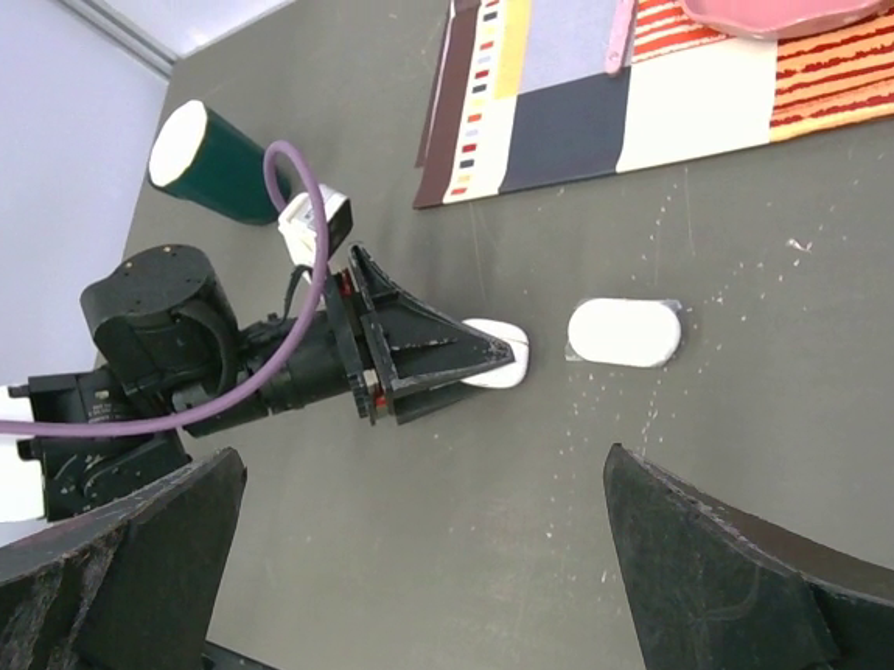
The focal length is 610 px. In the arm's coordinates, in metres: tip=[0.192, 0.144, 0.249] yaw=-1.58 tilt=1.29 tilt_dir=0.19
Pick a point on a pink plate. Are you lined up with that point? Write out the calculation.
Pink plate: pixel (768, 24)
Where the gripper would land if it went straight down: (672, 540)
Offset right in the picture ≈ 0.104 m
Offset up in the picture ≈ 0.294 m
Picture right, in the arm's axes = (cos(yaw), sin(yaw)) = (cos(-1.58), sin(-1.58)) = (-0.009, -1.000)
Picture up, in the arm's axes = (-sin(yaw), cos(yaw)) = (1.000, -0.009)
Move = offset right × picture right + offset up × picture up = 0.104 × (-0.009, -1.000) + 0.294 × (1.000, -0.009) = (0.293, -0.107) m
Goal = tip + move = (0.192, 0.144) + (0.293, -0.107) = (0.485, 0.037) m
Length of the move = √(0.293² + (-0.107)²) = 0.312 m
Lined up (within 0.02 m)? 0.312 ≥ 0.02, so no
